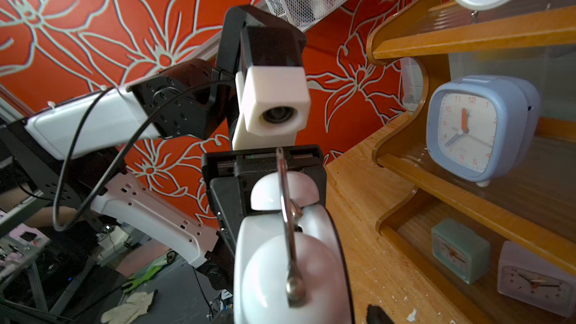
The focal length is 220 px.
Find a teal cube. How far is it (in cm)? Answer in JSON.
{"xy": [459, 248], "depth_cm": 28.0}
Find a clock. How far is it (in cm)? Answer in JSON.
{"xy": [484, 110], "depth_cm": 20.2}
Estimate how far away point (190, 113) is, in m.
0.245
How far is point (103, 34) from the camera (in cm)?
50.1
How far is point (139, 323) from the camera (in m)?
0.646
